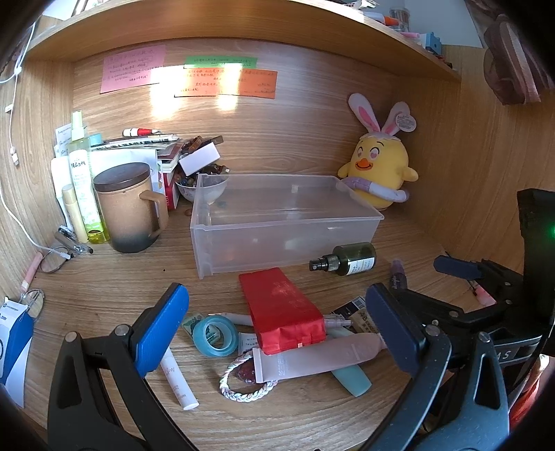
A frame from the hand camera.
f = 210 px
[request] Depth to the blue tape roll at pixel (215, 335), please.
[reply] Somewhere near 0.175 m.
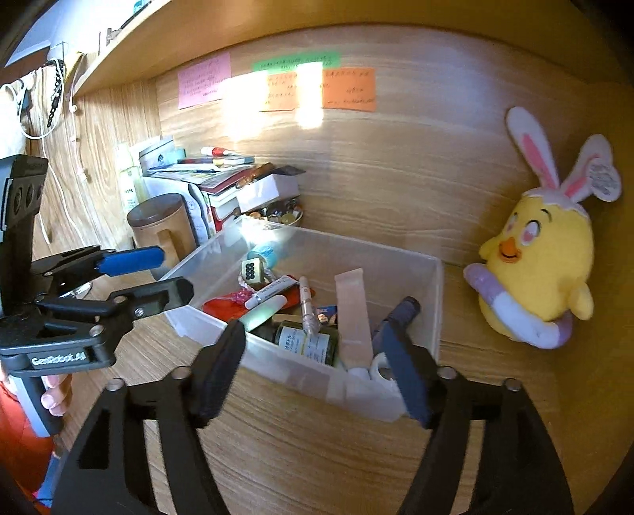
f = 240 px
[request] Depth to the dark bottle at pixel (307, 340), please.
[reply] Somewhere near 0.199 m.
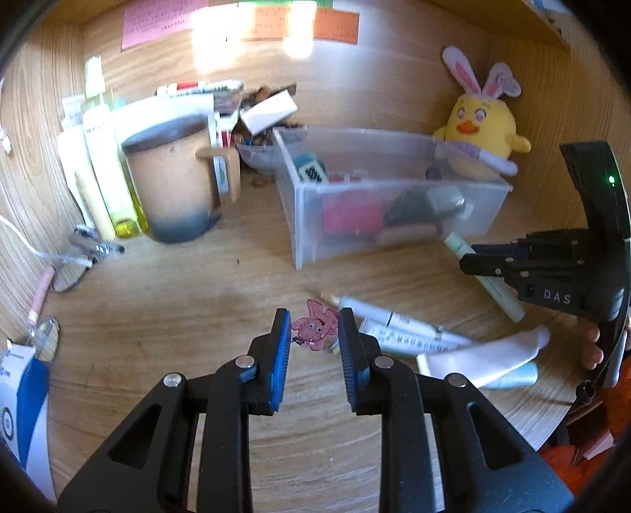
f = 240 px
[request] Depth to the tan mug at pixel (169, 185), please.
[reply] Somewhere near 0.175 m.
